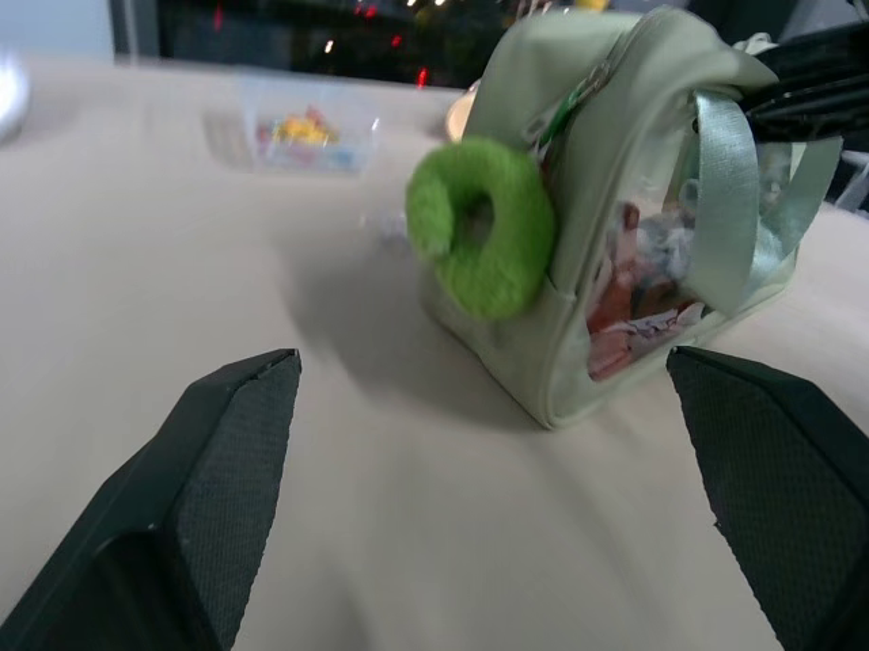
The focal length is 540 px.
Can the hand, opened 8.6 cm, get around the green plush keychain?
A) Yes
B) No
A) Yes
